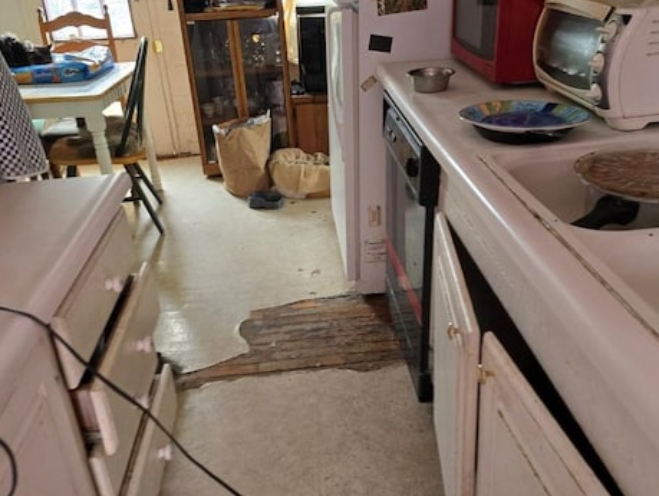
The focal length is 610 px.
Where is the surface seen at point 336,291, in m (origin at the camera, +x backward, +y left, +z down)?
(-2.57, -0.03, 0.18)

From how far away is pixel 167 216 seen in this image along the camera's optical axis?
3.37 m

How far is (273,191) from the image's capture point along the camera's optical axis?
11.7ft

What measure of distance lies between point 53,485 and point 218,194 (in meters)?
2.73

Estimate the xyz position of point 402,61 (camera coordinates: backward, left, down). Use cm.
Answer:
(-212, -26, -66)

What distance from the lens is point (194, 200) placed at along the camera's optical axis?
11.7 ft

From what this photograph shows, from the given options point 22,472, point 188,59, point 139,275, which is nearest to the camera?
point 22,472

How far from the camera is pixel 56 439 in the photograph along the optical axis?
1.04 m

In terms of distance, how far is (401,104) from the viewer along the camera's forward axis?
1.69m

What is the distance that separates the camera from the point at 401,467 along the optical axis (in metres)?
1.69

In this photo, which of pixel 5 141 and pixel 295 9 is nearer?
pixel 5 141

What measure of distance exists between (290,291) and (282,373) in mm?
552

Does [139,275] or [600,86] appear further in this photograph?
[139,275]

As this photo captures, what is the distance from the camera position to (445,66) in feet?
6.63

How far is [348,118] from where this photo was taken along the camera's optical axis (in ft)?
7.28

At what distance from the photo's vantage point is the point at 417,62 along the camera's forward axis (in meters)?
2.11

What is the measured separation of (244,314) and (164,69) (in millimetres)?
2341

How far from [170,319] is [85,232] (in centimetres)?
132

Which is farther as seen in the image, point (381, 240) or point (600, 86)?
point (381, 240)

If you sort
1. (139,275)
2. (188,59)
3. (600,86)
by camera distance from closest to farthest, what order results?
(600,86) < (139,275) < (188,59)

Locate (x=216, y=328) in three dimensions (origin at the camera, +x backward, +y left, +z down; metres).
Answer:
(-2.37, 0.44, 0.31)

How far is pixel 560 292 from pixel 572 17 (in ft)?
3.13

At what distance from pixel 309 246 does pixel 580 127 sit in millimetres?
1777
